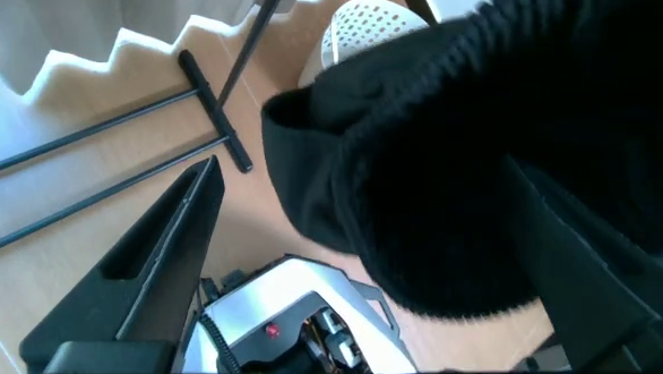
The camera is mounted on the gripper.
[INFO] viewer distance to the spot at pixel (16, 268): 83.8cm
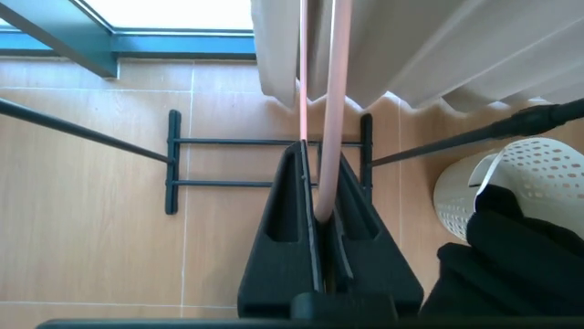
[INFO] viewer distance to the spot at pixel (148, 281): 108.4cm
